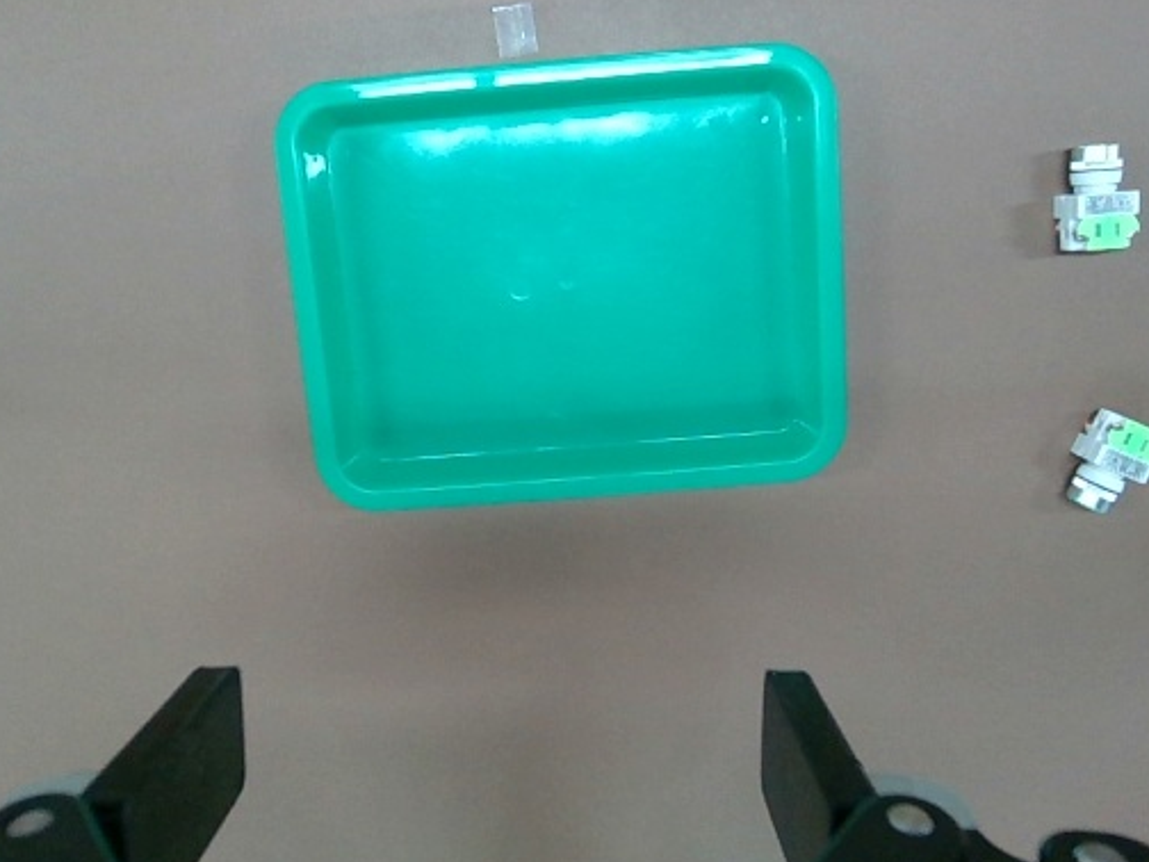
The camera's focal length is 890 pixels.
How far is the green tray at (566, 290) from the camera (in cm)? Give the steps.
Real size ≈ 33.2 cm
Edges: (294, 299), (841, 257)
Size in pixels = sqrt((841 - 294)^2 + (299 - 257)^2) = 549 px
Distance = focal length * real size / size in pixels = 890 * 33.2 / 549 = 53.8 cm
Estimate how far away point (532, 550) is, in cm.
59.8
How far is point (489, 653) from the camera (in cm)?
61.4
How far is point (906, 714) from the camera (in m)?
0.615
